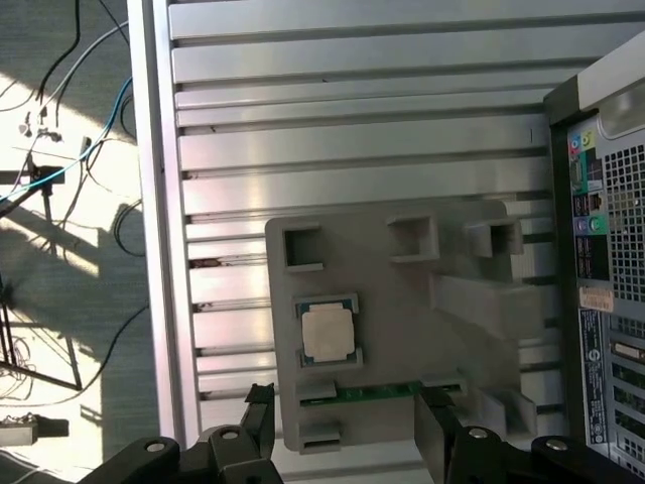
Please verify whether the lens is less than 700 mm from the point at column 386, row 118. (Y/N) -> Y.
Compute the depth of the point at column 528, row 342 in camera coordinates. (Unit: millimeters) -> 365 mm.
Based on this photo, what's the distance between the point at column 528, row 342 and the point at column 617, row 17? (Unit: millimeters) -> 310 mm.
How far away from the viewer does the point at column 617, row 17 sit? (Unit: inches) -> 14.3 in.
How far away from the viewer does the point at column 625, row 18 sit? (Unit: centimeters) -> 36.4 cm.
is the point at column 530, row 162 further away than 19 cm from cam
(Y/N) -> Y.
